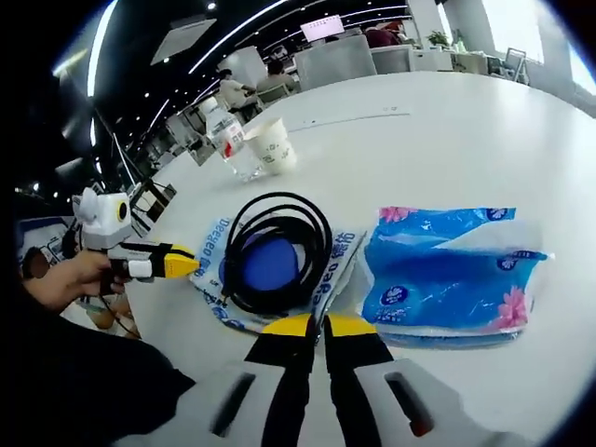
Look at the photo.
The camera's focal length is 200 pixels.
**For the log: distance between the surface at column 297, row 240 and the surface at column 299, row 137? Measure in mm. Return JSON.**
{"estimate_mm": 310}

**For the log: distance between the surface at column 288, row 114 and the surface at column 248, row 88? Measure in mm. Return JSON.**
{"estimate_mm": 2952}

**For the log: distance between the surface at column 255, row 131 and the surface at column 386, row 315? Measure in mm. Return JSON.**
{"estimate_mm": 340}

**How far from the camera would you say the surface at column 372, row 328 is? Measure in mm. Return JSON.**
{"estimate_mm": 88}

